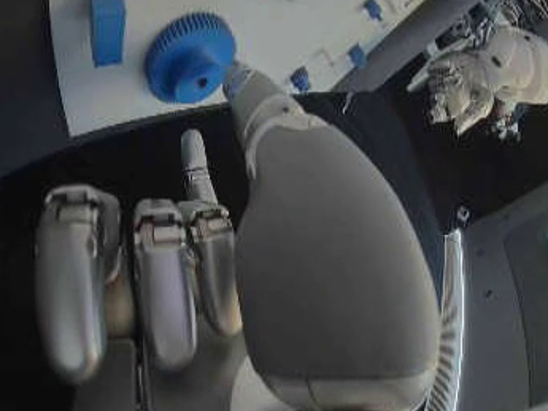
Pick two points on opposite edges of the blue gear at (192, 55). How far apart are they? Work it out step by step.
Real size ≈ 5.9 cm
Opposite edges: (154, 95), (224, 24)
Size in the image = √((224 − 154)² + (95 − 24)²) = 100 px
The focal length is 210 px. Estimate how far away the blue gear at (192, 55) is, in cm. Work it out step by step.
Depth = focal length × real size / size in the image = 210 × 5.9 / 100 = 12.4 cm
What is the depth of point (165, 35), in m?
0.104
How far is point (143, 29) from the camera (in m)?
0.095
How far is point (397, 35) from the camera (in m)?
0.297
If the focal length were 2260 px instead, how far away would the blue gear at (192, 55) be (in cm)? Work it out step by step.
Depth = focal length × real size / size in the image = 2260 × 5.9 / 100 = 133.3 cm
